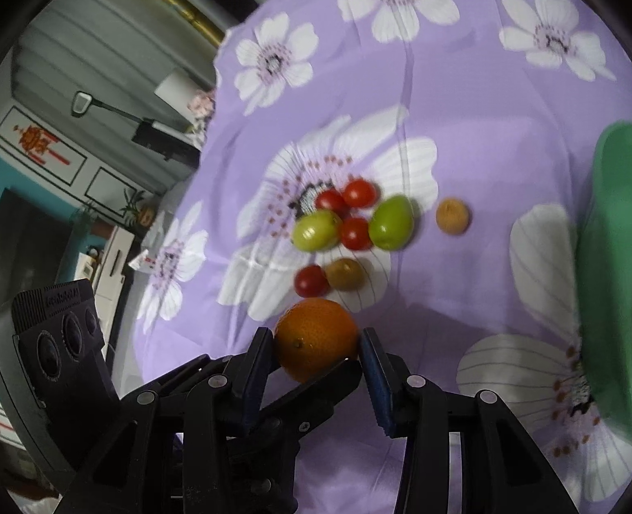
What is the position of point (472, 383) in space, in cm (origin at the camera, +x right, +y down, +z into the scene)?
(9.4, 7.4, 11.5)

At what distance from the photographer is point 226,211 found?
13.64 inches

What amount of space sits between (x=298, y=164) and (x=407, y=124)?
0.125m

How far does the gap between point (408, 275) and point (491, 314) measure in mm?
67

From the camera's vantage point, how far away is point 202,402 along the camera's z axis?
6.2 cm

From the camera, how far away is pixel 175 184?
193.6 cm

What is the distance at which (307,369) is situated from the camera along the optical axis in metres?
0.102

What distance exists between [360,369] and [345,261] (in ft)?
0.307

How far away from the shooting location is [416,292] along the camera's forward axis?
0.540 feet

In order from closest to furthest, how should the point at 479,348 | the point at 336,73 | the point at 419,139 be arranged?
the point at 479,348, the point at 419,139, the point at 336,73

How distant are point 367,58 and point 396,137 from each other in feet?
0.911

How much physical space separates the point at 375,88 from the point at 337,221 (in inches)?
8.81

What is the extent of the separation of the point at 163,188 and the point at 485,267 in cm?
250.2

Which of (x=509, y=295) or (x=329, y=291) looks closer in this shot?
(x=509, y=295)

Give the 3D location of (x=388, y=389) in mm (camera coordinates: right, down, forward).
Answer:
(23, 42, 70)

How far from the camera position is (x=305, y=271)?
0.653 feet

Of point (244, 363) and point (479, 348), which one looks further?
point (479, 348)

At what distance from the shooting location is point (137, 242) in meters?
1.727

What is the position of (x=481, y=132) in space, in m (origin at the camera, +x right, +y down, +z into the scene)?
(0.134, -0.103, 0.154)

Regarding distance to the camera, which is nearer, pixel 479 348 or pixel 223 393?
pixel 223 393

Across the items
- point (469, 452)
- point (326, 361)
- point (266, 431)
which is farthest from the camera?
point (326, 361)

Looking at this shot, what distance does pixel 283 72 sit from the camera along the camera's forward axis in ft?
1.440

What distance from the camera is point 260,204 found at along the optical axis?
10.33 inches
